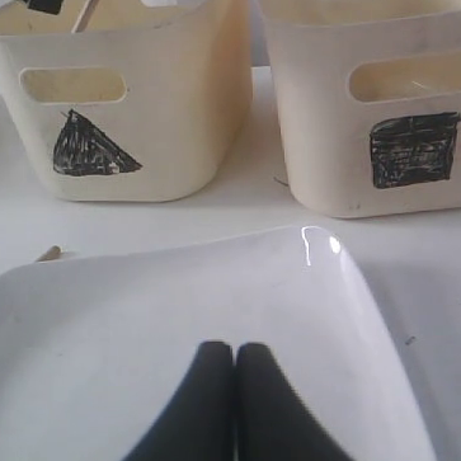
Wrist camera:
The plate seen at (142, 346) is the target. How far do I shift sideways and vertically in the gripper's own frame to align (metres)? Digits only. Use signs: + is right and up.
[-0.045, -0.107]
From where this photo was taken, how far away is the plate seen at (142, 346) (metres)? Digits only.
0.333
